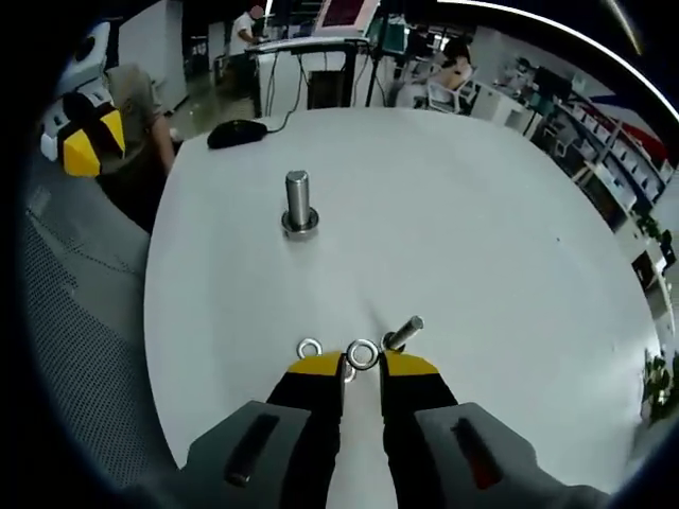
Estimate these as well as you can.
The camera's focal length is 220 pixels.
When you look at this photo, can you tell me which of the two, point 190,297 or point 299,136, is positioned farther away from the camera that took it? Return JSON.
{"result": "point 299,136"}
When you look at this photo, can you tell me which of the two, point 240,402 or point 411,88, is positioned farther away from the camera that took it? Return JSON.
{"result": "point 411,88"}
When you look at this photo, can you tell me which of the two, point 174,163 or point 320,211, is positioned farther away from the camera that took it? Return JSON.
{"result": "point 174,163"}
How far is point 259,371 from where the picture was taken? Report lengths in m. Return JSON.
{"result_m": 0.14}
